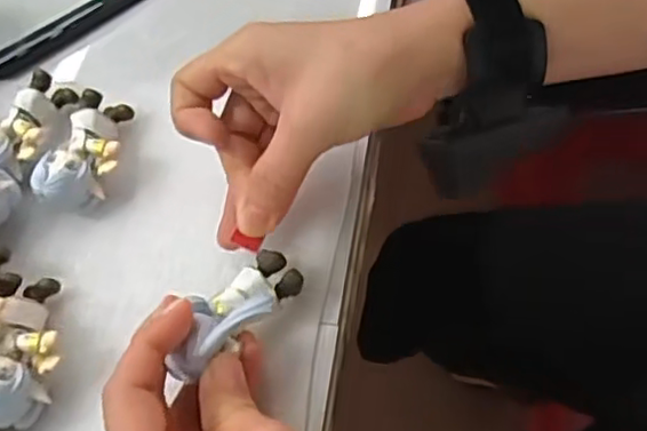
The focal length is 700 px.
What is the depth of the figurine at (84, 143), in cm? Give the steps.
Edges: (100, 93), (52, 206)
Physical size ≈ 6.1 cm
Size in the image = √((100 - 52)² + (206 - 93)²) = 123 px
Distance from the camera = focal length · physical size / size in the image = 700 · 6.1 / 123 = 34.7 cm
